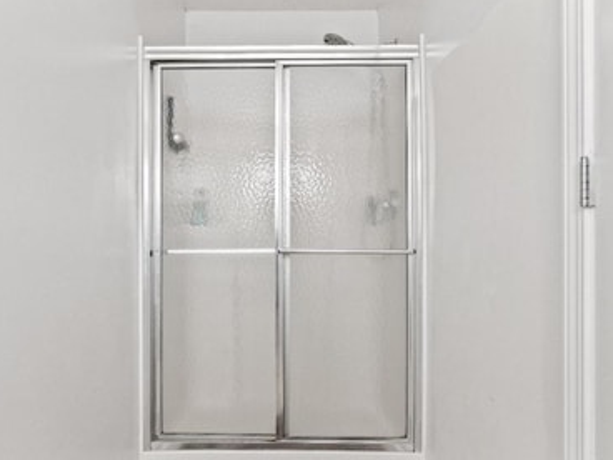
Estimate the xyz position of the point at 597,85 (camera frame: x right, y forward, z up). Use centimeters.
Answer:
(53, 99, 26)

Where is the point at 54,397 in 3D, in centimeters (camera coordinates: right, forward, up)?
(-64, 126, -42)

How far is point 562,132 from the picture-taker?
106cm

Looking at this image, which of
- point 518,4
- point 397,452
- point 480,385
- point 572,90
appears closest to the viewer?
point 572,90

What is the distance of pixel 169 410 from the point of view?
83.7 inches

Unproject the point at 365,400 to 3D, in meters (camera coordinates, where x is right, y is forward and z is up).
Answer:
(0.25, 2.19, -0.73)

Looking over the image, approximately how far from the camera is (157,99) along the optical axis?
86.3 inches

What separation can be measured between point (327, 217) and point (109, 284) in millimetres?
931

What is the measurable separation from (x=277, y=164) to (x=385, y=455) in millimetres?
1262

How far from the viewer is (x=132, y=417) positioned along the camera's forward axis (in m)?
1.93

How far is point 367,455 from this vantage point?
6.67 feet

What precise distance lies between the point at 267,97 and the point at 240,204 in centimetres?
47

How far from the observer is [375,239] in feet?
7.23

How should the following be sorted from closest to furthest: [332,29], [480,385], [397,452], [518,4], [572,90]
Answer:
1. [572,90]
2. [518,4]
3. [480,385]
4. [397,452]
5. [332,29]

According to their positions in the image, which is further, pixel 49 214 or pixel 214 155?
pixel 214 155

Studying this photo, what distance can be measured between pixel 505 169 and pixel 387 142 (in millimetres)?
925

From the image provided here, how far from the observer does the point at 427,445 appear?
2.02 meters

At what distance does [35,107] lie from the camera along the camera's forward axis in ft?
3.98

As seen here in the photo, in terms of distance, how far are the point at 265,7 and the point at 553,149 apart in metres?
2.43

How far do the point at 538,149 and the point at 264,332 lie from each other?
55.0 inches

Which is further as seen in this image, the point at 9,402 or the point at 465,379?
the point at 465,379

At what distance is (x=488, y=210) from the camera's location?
4.72ft

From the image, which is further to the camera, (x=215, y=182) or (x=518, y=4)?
(x=215, y=182)
